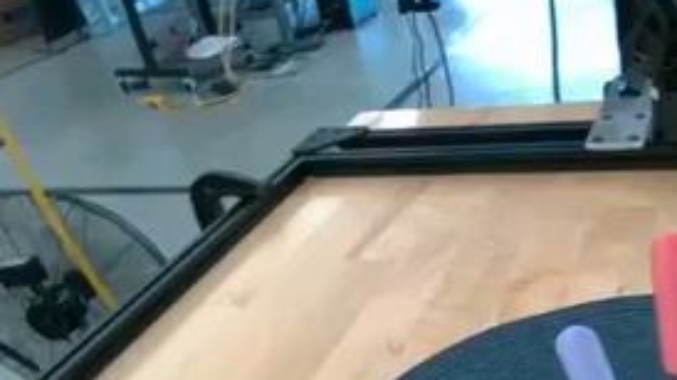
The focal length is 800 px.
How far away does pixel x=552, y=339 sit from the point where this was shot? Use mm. Approx. 468 mm
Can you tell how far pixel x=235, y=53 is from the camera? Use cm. Approx. 492.9 cm
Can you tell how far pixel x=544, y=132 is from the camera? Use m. Approx. 0.752 m
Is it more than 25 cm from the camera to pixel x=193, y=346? Yes
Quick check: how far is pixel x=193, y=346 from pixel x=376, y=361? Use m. Approx. 0.143 m
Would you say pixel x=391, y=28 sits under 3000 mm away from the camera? No
